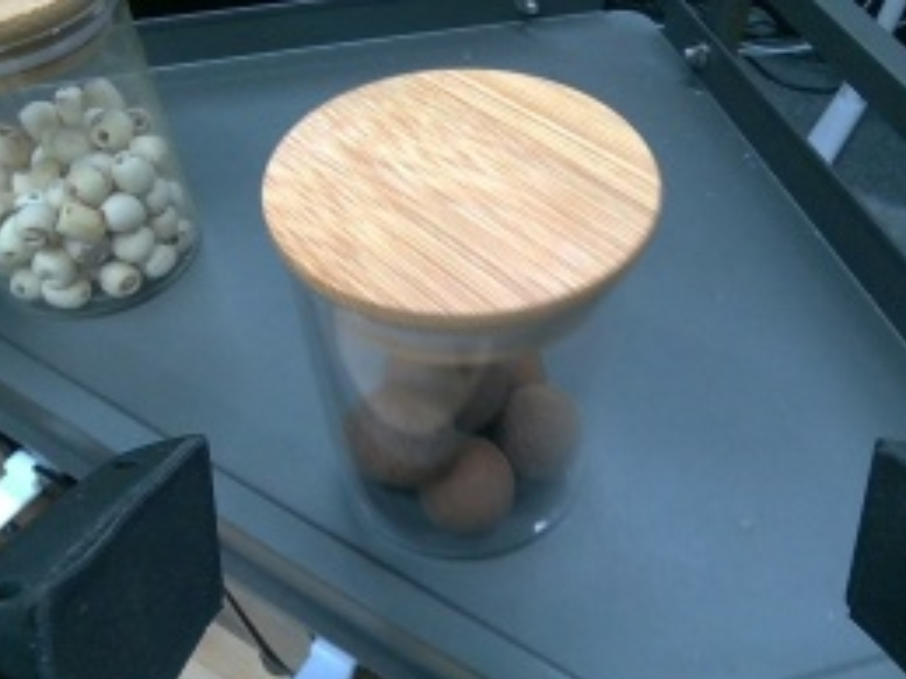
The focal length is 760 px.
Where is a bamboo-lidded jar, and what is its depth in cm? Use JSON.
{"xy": [459, 183], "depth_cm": 12.8}
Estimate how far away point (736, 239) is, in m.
0.250
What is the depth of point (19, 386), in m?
0.188
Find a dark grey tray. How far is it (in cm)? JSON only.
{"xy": [652, 638], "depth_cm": 17.1}
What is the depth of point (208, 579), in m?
0.096
